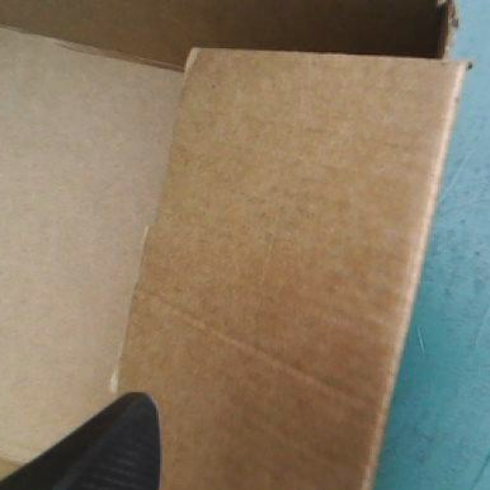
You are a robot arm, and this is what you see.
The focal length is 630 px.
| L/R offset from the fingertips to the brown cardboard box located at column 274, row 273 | Left: 1.7 centimeters. |
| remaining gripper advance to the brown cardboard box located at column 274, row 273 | 4.8 centimeters. |
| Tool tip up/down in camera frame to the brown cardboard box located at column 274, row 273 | Up. |
